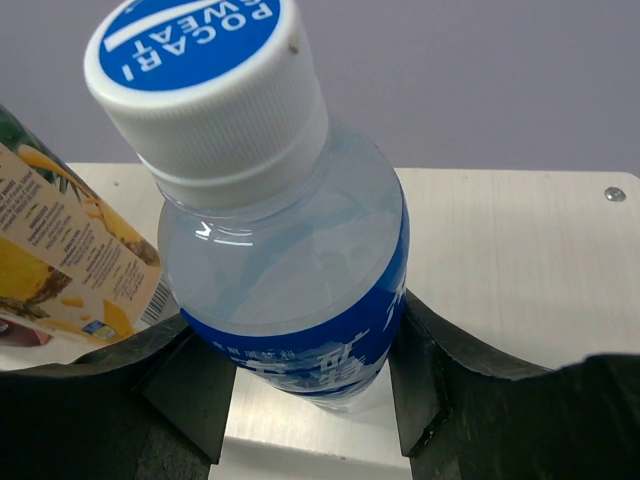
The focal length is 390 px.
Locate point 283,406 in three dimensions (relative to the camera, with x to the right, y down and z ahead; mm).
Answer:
(-25, 94, 218)

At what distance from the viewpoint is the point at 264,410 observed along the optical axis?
219mm

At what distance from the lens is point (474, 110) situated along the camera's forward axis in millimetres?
401

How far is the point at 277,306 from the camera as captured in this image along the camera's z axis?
7.6 cm

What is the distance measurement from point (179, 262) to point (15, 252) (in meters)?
0.130

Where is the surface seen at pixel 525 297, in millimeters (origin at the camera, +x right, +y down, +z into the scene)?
(115, 35, 228)

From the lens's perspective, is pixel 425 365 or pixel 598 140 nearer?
pixel 425 365

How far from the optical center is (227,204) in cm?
6.5

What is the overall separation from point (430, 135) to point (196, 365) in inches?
15.91

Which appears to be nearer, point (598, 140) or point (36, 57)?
point (598, 140)

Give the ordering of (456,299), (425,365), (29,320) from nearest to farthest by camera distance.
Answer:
(425,365) → (29,320) → (456,299)

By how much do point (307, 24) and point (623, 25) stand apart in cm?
25.6

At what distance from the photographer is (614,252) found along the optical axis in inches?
9.22

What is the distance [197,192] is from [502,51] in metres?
0.363

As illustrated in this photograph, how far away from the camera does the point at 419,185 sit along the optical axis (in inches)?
11.04

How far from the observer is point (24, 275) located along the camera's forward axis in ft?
0.563

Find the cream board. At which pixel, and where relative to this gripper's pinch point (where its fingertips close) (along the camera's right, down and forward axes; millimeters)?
[500, 260], offset (112, -5, 93)

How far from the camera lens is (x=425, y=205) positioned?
271 millimetres
